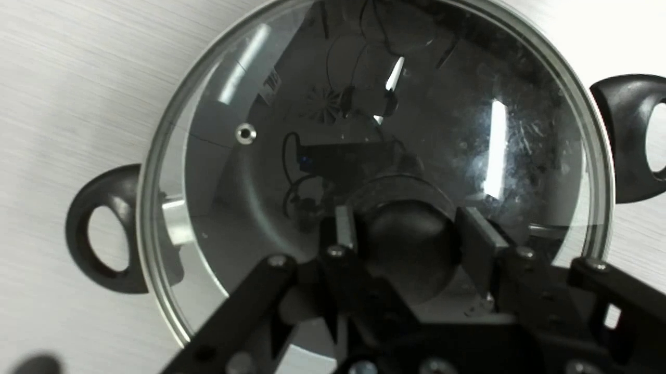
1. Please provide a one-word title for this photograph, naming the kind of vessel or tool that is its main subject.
Cookware
2. I want the one farther from the camera, pixel column 392, row 319 or the lid at column 364, row 103.
The lid at column 364, row 103 is deeper.
3. Range to pixel column 114, row 229?
I'd say 34.7 cm.
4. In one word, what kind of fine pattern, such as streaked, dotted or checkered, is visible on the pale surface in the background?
Streaked
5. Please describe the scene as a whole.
A pot with two black side handles and a transparent lid rests on a pale surface, seen from above. A dark gripper reaches in from the bottom of the view, with its fingers on either side of the lid's round black knob. Bright lights and dark equipment are reflected in the lid.
6. From the viewpoint of this shot, is pixel column 152, row 52 under 20 cm away?
no
